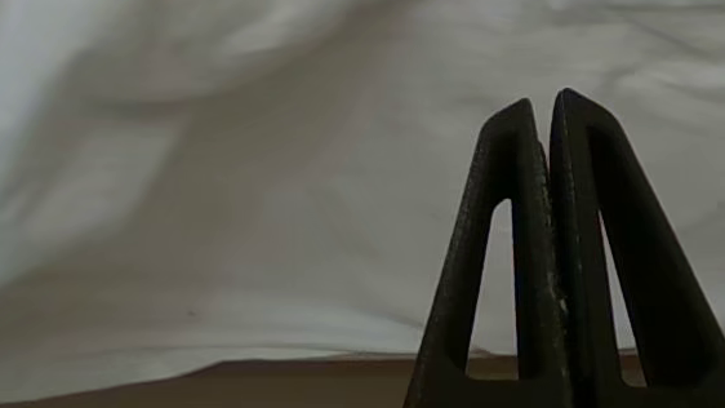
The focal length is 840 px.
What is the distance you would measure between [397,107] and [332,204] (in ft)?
0.254

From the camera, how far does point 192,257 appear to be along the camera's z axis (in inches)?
19.00

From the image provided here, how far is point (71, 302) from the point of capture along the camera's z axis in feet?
1.615

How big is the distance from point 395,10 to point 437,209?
11.0 cm

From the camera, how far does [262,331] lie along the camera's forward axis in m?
0.504

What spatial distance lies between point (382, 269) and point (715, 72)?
20.5 centimetres

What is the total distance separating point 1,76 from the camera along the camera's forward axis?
26.3cm

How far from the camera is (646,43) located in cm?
35.6

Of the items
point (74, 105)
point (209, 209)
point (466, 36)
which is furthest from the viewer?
point (209, 209)

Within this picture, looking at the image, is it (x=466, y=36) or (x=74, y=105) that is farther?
(x=466, y=36)

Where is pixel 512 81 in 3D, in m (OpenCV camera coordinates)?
(0.068, -0.054, 0.368)

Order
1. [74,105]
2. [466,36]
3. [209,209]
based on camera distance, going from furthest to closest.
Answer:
[209,209] > [466,36] > [74,105]

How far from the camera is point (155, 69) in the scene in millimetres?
296

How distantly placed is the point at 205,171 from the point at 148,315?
0.362 feet

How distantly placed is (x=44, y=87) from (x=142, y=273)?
0.235 meters

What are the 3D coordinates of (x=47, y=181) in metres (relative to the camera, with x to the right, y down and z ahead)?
(-0.103, -0.008, 0.292)

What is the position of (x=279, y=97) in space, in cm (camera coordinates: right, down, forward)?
(-3.7, -5.0, 39.8)

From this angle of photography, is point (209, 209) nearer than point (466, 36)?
No

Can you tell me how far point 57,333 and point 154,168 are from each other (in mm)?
211

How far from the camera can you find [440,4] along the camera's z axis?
35.2 cm

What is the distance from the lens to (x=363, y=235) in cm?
45.4

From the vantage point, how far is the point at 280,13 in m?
0.302

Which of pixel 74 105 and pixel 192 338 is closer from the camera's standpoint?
pixel 74 105
